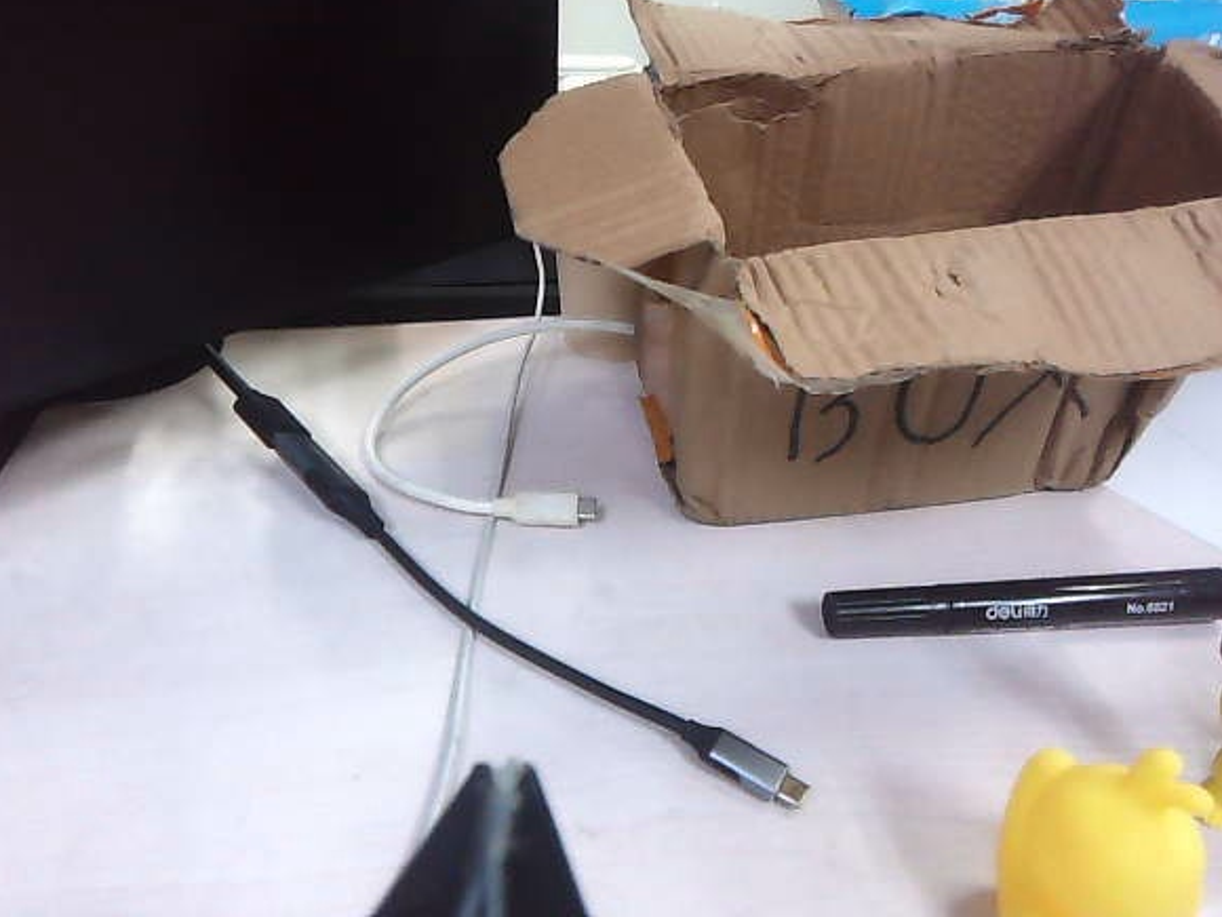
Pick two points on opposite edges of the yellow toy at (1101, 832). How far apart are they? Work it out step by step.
Actual span: about 4.2 cm
Endpoints: (1003, 832), (1199, 832)
Span in pixels = 1199 - 1003 = 196 px
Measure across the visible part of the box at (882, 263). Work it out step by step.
Actual span: about 18.7 cm
Endpoints: (877, 22), (888, 507)
Span in pixels = sqrt((888 - 877)^2 + (507 - 22)^2) = 485 px
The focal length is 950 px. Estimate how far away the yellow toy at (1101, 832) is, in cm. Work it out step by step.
Distance = focal length * actual span / span in pixels = 950 * 4.2 / 196 = 20.4 cm
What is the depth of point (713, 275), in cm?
27.7
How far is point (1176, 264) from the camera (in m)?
0.280
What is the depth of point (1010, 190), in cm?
40.0
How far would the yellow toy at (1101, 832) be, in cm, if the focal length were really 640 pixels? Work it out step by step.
Distance = focal length * actual span / span in pixels = 640 * 4.2 / 196 = 13.7 cm
